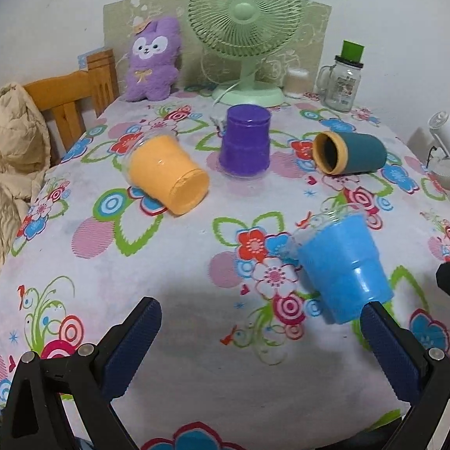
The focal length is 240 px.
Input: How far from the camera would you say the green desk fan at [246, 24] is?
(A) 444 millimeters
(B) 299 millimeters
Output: B
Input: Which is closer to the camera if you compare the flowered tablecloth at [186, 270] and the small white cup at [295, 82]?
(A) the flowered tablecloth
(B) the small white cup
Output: A
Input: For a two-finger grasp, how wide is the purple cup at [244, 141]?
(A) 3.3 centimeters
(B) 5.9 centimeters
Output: B
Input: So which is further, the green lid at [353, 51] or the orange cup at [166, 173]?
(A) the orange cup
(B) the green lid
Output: B
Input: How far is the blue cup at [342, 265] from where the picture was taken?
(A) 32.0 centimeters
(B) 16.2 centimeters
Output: B
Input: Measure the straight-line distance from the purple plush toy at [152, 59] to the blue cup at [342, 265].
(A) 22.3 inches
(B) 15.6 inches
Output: A
